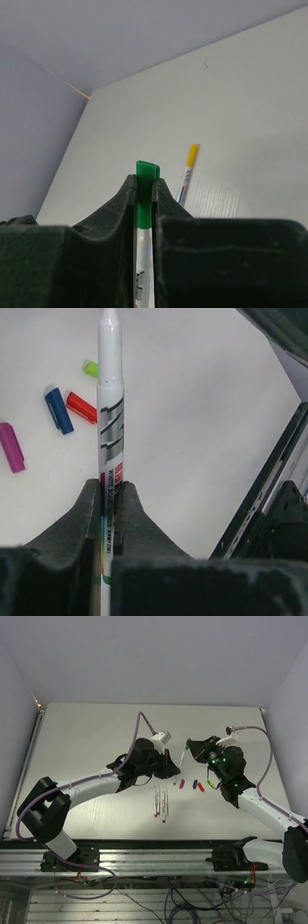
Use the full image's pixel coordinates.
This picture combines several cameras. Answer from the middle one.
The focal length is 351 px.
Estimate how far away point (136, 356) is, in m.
0.385
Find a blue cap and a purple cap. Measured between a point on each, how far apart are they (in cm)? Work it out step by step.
Blue cap: at (59, 409), depth ≈ 31.0 cm
Purple cap: at (9, 447), depth ≈ 27.9 cm
Offset in the image plane ≈ 4.8 cm
Depth offset = 31.0 - 27.9 = 3.1 cm
Total distance = √(offset in the image plane² + depth offset²) = √(4.8² + 3.1²) = 5.7 cm
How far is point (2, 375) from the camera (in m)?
0.294
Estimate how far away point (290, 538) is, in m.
0.417
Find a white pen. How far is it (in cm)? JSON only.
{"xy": [110, 384], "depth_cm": 11.8}
